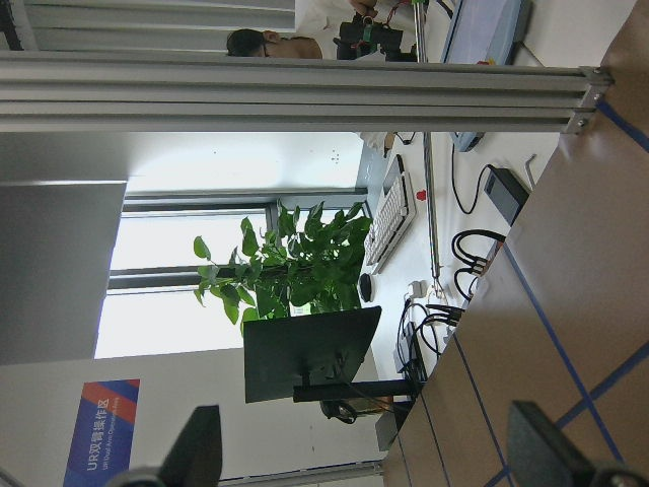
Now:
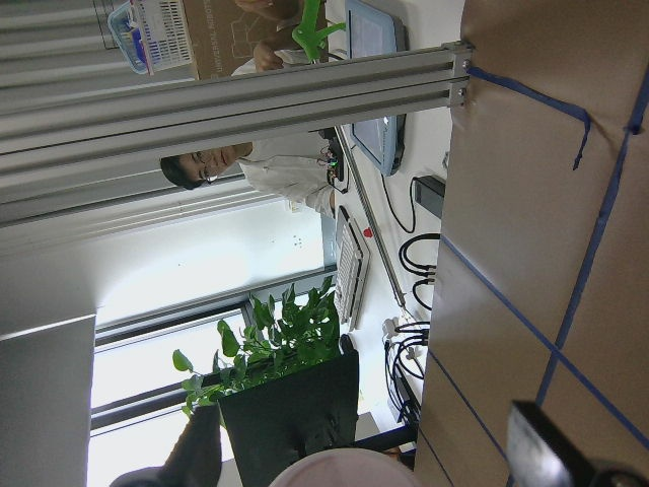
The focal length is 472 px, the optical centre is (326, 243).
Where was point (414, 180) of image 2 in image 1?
[488, 167]
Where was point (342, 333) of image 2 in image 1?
[363, 272]
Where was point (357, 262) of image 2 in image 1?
[400, 218]
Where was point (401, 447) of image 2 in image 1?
[394, 397]
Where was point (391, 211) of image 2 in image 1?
[452, 183]
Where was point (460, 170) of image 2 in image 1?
[549, 194]
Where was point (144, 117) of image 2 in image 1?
[257, 90]
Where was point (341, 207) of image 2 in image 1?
[398, 156]
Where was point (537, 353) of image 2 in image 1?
[568, 391]
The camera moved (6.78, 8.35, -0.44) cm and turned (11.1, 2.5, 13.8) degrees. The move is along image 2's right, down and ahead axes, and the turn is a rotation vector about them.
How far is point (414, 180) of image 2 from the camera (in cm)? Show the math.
In image 1: (488, 167)
Lens distortion: small
With the camera's turn undone = (488, 167) rotated by (-11.1, -2.5, -13.8) degrees = (451, 226)
Parallax in y = 226 − 180 = 46 px
Pixels from centre = 226 − 243 = -17 px
Depth = (focal length × move down − pixels from centre × move ahead) / parallax = (472 × 8.35 − (-17) × (-0.44)) / 46 = (3941.2 − 7.48) / 46 = 3933.72 / 46 = 85.5 cm
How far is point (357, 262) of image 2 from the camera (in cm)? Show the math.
In image 1: (400, 218)
Lens distortion: small
With the camera's turn undone = (400, 218) rotated by (-11.1, -2.5, -13.8) degrees = (382, 294)
Parallax in y = 294 − 262 = 32 px
Pixels from centre = 294 − 243 = 51 px
Depth = (focal length × move down − pixels from centre × move ahead) / parallax = (472 × 8.35 − 51 × (-0.44)) / 32 = (3941.2 − (-22.44)) / 32 = 3963.64 / 32 = 123.9 cm
